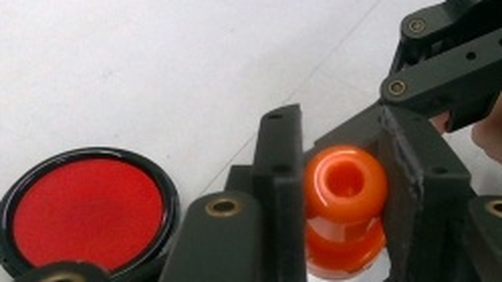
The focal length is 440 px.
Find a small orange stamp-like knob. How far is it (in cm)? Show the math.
Location: (343, 174)
Opposite edges: (345, 146), (345, 276)
Size in the image = 276 - 146 = 130 px
Physical size ~ 3.3 cm
Distance = focal length * physical size / size in the image = 440 * 3.3 / 130 = 11.2 cm
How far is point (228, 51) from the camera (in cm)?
26.5
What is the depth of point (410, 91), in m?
0.13
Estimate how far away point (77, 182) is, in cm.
18.1
